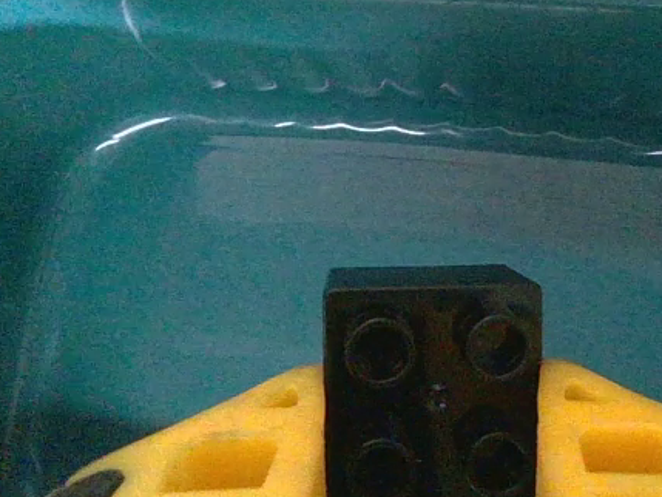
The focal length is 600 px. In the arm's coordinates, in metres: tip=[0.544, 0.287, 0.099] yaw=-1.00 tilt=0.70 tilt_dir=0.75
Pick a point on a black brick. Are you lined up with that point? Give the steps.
Black brick: pixel (434, 385)
Going straight down, the gripper lands at: (427, 400)
Offset right in the image ≈ 0.002 m
Offset up in the image ≈ 0.003 m
Image right, in the arm's axes = (cos(yaw), sin(yaw)) = (cos(-1.00), sin(-1.00)) = (0.540, -0.841)
Image up, in the arm's axes = (-sin(yaw), cos(yaw)) = (0.841, 0.540)
Move = offset right * image right + offset up * image up = 0.002 * (0.540, -0.841) + 0.003 * (0.841, 0.540) = (0.004, 0.000) m
Goal = tip + move = (0.544, 0.287) + (0.004, 0.000) = (0.548, 0.287) m
Length of the move = sqrt(0.004^2 + 0.000^2) = 0.004 m
Lined up (within 0.02 m)? 0.004 < 0.02, so yes
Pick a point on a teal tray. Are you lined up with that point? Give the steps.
Teal tray: pixel (386, 96)
Going straight down, the gripper lands at: (427, 400)
Offset right in the image ≈ -0.017 m
Offset up in the image ≈ 0.070 m
Image right, in the arm's axes = (cos(yaw), sin(yaw)) = (cos(-1.00), sin(-1.00)) = (0.540, -0.841)
Image up, in the arm's axes = (-sin(yaw), cos(yaw)) = (0.841, 0.540)
Move = offset right * image right + offset up * image up = -0.017 * (0.540, -0.841) + 0.070 * (0.841, 0.540) = (0.050, 0.052) m
Goal = tip + move = (0.544, 0.287) + (0.050, 0.052) = (0.594, 0.339) m
Length of the move = sqrt(0.050^2 + 0.052^2) = 0.072 m
Lined up (within 0.02 m)? 0.072 >= 0.02, so no
